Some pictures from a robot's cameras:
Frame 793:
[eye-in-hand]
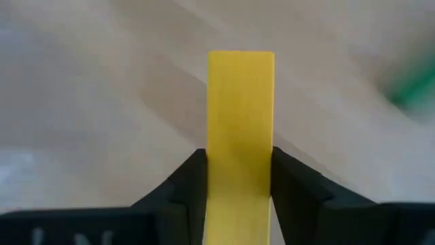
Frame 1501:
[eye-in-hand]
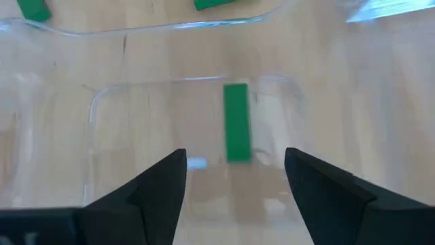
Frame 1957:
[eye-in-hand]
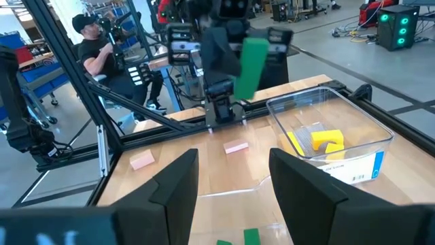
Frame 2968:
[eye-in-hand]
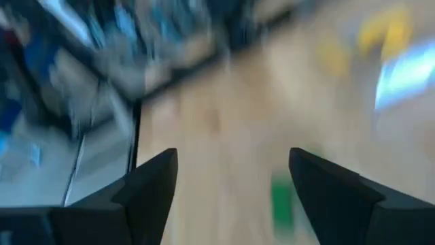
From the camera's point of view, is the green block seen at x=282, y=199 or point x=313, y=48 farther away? point x=313, y=48
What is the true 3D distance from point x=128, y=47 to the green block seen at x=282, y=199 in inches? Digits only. 20.2
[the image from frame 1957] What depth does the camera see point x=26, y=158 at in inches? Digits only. 105.9
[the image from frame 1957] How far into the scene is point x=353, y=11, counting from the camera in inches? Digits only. 190.7
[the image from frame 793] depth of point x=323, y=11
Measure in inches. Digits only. 7.2
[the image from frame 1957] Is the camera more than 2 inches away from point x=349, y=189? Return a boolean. True
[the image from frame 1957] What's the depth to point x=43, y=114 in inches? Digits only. 132.7
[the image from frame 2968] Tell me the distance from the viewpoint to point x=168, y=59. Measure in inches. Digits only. 26.8
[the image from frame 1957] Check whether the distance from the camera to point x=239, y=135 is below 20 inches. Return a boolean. False
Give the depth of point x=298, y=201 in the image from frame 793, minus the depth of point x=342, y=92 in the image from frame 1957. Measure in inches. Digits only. -22.9
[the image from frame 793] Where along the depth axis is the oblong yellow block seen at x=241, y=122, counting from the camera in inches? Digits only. 3.7
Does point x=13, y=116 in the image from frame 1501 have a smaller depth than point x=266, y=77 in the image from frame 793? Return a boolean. False
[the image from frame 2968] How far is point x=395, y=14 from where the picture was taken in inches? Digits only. 15.0
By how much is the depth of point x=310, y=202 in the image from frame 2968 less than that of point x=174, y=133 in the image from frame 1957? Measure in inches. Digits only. 23.5
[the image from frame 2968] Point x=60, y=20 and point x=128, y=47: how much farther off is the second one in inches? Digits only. 4.0
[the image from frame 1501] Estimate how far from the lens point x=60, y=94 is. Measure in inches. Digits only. 10.4
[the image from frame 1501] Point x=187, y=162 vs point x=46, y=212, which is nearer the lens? point x=46, y=212
